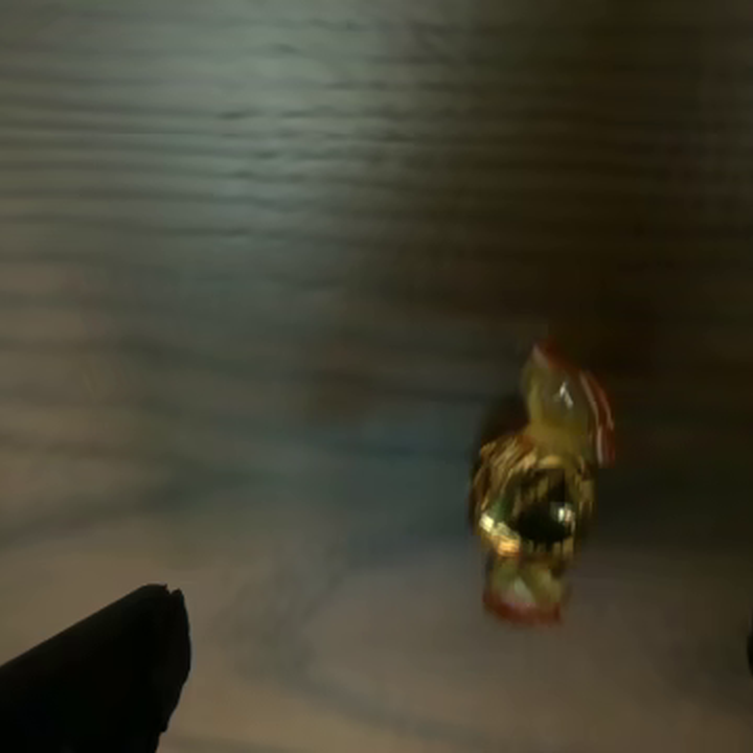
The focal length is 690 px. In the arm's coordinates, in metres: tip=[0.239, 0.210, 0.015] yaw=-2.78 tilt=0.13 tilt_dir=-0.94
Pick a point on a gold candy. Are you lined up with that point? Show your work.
Gold candy: pixel (540, 492)
Going straight down, the gripper lands at: (484, 532)
Gap right in the image ≈ 0.009 m
Gap up in the image ≈ 0.009 m
Image right, in the arm's axes = (cos(yaw), sin(yaw)) = (cos(-2.78), sin(-2.78)) = (-0.935, -0.354)
Image up, in the arm's axes = (-sin(yaw), cos(yaw)) = (0.354, -0.935)
Move = gap right × image right + gap up × image up = 0.009 × (-0.935, -0.354) + 0.009 × (0.354, -0.935) = (-0.005, -0.012) m
Target = tip + move = (0.239, 0.210) + (-0.005, -0.012) = (0.234, 0.198) m
Distance to move = √((-0.005)² + (-0.012)²) = 0.013 m
Lined up (within 0.02 m)? 0.013 < 0.02, so yes
